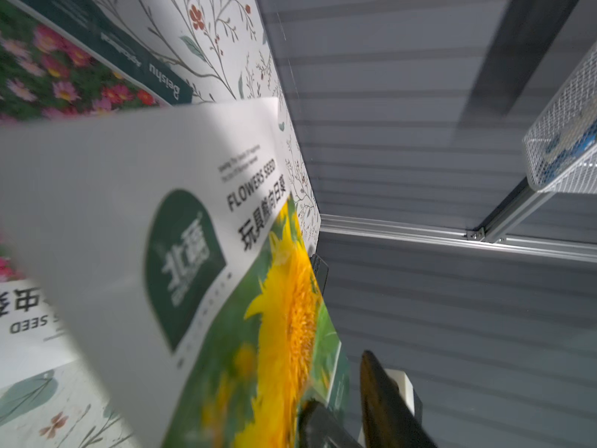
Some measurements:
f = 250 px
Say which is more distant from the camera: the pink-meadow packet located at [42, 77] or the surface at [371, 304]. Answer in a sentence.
The surface at [371, 304] is the farther one.

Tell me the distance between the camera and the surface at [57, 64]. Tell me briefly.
119 millimetres or so.

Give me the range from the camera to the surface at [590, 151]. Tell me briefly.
Looks like 247 millimetres.

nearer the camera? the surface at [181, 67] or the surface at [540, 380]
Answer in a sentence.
The surface at [181, 67] is nearer the lens.

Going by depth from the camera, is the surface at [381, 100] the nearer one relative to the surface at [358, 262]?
yes

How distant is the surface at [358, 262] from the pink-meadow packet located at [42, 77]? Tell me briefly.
Somewhere around 705 millimetres.

